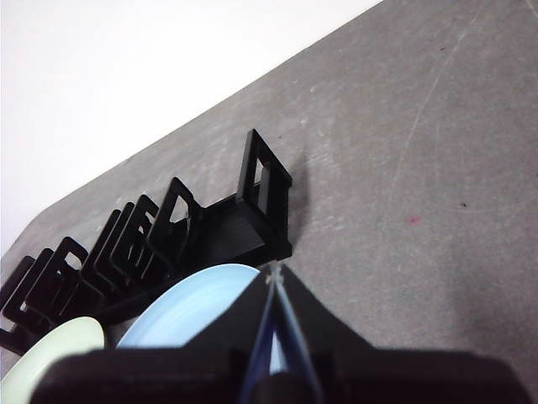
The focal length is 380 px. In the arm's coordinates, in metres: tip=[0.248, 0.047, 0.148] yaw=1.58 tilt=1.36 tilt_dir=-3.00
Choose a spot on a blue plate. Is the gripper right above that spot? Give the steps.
Blue plate: at (194, 310)
Where the gripper would land: below the picture
Offset right in the picture ≈ -0.157 m
Offset up in the picture ≈ 0.132 m
Picture right, in the arm's axes = (cos(yaw), sin(yaw)) = (cos(1.58), sin(1.58)) = (-0.009, 1.000)
Picture up, in the arm's axes = (-sin(yaw), cos(yaw)) = (-1.000, -0.009)
Move = offset right × picture right + offset up × picture up = -0.157 × (-0.009, 1.000) + 0.132 × (-1.000, -0.009) = (-0.131, -0.158) m
New position = tip + move = (0.248, 0.047) + (-0.131, -0.158) = (0.117, -0.111) m
Distance to move = √((-0.131)² + (-0.158)²) = 0.205 m
Lined up (within 0.02 m)? 0.205 ≥ 0.02, so no
